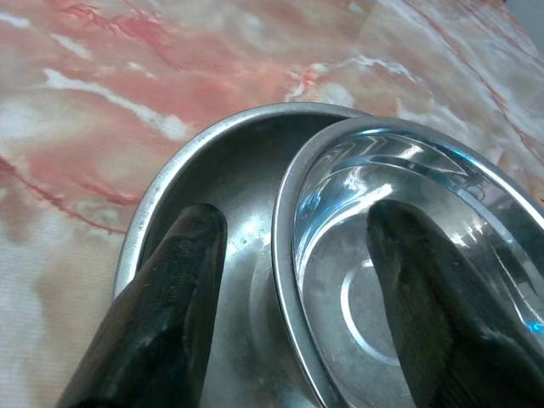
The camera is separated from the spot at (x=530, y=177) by 28.4 centimetres.
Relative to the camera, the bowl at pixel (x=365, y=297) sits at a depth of 14.9 centimetres.
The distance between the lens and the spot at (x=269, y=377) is 12.0 centimetres.
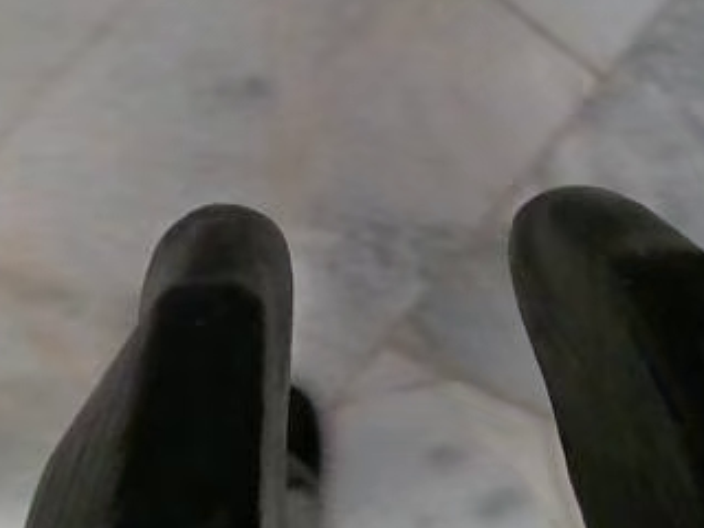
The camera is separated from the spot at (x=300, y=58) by 66.2 centimetres.
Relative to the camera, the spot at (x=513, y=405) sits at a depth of 65.4 centimetres.
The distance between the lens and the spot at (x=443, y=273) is 65.8 centimetres.
